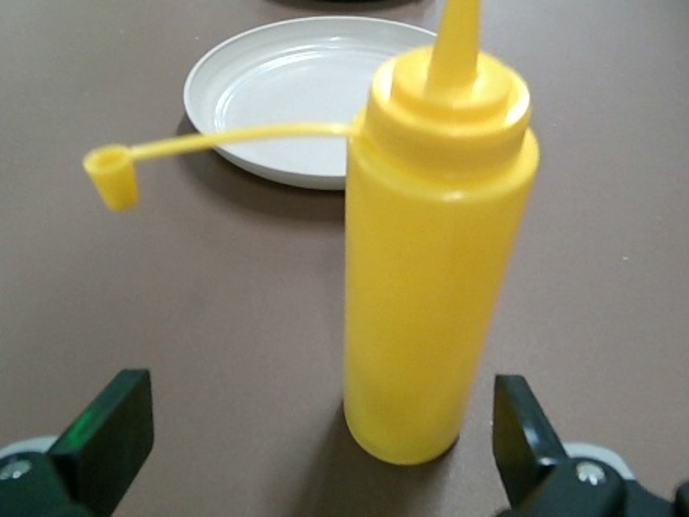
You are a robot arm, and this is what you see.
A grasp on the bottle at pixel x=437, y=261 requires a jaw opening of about 4.4 centimetres.
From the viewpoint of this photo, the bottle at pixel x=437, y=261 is 14.0 centimetres away.
